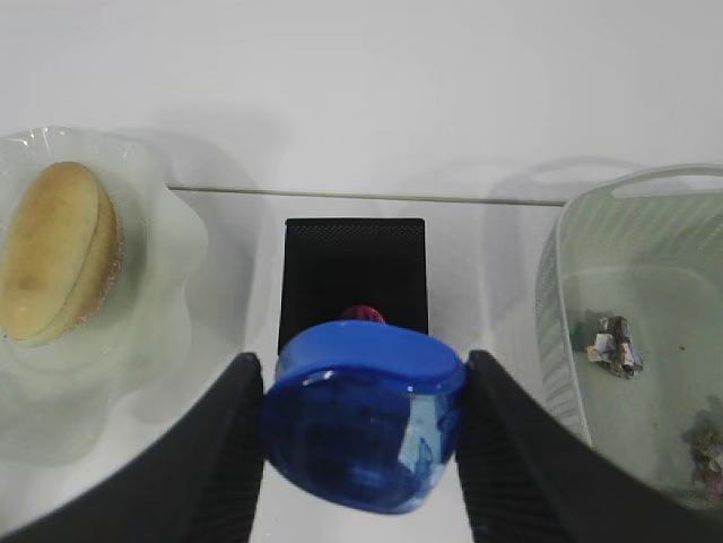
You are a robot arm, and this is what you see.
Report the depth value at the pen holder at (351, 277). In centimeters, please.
28.3 cm

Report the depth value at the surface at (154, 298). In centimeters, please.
38.4 cm

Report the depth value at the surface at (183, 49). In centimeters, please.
47.2 cm

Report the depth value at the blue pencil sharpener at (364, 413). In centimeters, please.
10.8 cm

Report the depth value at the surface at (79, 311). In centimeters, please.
34.8 cm

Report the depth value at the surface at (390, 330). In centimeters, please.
12.0 cm

